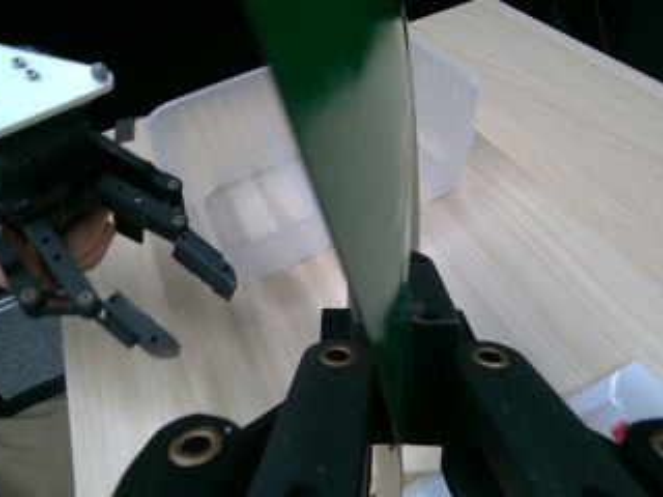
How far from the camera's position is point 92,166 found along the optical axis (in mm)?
234

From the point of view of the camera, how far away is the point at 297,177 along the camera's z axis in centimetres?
42.9

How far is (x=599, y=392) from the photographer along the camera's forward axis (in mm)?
268

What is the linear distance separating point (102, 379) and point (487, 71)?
48.3 cm

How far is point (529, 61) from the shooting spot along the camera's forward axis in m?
0.505

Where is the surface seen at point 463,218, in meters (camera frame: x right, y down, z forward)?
(0.109, -0.025, 0.370)

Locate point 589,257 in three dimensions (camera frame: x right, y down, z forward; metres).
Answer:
(0.192, 0.007, 0.330)

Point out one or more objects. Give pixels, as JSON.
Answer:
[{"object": "packet", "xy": [363, 152]}]

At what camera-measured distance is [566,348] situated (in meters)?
0.289

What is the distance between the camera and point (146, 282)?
1.229 feet

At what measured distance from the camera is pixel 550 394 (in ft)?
0.198

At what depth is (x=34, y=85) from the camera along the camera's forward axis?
18.0cm

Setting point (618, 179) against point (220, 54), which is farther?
point (220, 54)

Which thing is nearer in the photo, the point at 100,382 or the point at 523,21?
the point at 100,382

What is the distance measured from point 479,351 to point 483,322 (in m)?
0.254

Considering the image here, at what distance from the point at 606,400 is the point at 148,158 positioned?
457 millimetres

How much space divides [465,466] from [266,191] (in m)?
0.372

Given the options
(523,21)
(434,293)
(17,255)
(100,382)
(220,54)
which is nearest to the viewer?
(434,293)
